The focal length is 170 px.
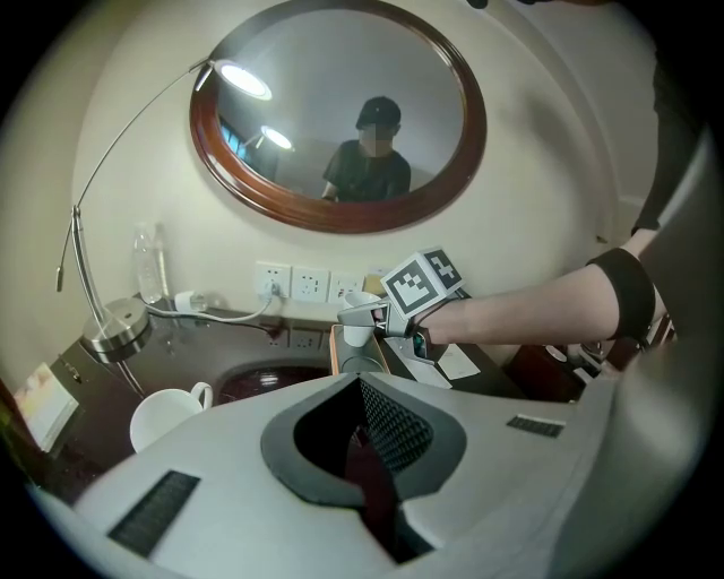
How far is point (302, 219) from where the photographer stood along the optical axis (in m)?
0.350

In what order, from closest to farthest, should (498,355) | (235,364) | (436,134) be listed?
(235,364)
(436,134)
(498,355)

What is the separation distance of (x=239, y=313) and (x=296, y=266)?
21.1 cm

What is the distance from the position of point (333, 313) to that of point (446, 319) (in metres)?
0.331

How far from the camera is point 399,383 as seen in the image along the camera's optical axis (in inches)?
3.65

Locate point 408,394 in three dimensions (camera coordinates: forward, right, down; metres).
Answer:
(0.080, 0.027, 0.057)

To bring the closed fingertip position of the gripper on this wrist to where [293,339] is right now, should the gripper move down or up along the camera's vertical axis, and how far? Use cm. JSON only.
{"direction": "down", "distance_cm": 7.2}

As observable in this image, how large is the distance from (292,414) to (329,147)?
1.458ft

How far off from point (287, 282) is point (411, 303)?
1.056ft

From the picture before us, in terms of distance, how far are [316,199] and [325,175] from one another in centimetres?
5.8

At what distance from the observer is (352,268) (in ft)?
1.439

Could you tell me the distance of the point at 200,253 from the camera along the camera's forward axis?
344mm

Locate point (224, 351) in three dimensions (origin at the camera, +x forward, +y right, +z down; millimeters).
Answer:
(282, -271, 132)

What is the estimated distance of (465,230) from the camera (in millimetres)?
458

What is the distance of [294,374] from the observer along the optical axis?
0.932 feet

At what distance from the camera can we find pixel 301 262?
409 millimetres

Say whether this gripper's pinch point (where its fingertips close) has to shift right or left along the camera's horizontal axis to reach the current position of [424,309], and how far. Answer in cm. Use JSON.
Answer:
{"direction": "right", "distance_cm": 7.1}

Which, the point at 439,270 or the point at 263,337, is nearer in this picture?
the point at 439,270

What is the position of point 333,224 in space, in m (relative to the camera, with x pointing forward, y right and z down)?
(0.366, -0.056, -0.138)

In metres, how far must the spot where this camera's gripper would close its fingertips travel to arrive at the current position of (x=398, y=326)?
0.121

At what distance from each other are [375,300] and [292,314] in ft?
0.803

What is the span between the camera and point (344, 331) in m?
0.345

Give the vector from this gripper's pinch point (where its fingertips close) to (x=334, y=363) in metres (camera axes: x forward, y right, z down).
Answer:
(0.178, -0.051, 0.086)

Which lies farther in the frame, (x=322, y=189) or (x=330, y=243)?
(x=330, y=243)

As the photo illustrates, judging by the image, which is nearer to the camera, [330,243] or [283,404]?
[283,404]

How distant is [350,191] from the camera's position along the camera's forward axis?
0.356 meters

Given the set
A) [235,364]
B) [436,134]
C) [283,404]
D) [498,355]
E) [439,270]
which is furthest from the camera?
[498,355]
